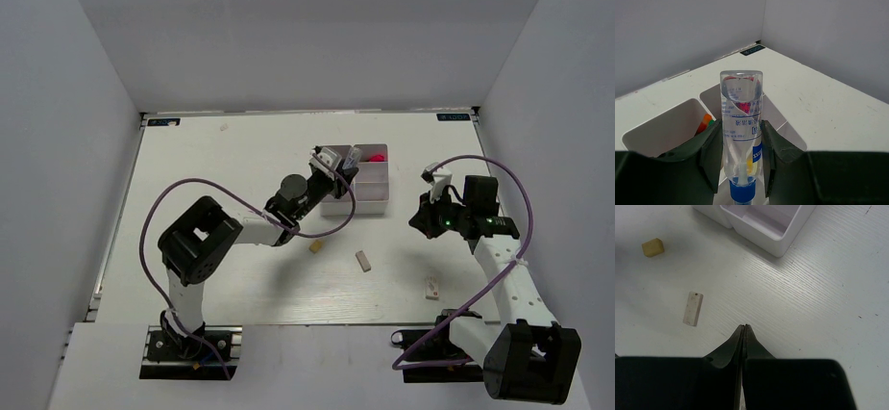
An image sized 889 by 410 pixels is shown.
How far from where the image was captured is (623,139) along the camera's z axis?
176mm

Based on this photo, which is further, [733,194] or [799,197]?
[733,194]

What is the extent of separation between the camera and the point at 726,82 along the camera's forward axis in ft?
0.393

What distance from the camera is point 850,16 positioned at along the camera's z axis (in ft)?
1.546

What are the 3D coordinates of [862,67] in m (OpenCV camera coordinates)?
(0.326, -0.103, 0.507)

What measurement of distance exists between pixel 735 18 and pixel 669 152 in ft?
1.893

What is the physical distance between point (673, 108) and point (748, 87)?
0.433 ft

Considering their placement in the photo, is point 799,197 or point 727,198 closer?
point 799,197

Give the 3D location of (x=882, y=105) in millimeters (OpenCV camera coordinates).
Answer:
(345, 9, 455)

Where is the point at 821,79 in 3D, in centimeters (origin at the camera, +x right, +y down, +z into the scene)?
(21.2, -6.9, 52.5)

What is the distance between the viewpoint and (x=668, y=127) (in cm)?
21.5

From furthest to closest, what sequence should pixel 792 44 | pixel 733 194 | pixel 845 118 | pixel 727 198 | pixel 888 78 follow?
1. pixel 792 44
2. pixel 888 78
3. pixel 845 118
4. pixel 727 198
5. pixel 733 194

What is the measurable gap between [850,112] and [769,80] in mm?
227

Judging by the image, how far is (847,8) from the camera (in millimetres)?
470

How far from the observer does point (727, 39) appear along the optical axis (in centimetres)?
59.6

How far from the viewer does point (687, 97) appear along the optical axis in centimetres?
42.1

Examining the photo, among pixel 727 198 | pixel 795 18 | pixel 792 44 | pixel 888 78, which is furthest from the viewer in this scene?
pixel 792 44

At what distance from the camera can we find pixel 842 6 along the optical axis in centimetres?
47.5

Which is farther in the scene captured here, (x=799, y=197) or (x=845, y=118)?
(x=845, y=118)

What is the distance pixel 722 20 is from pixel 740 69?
166mm

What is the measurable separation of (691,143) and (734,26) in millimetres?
569

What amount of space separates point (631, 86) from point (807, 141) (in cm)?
44.9

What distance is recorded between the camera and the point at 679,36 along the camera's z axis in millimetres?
458
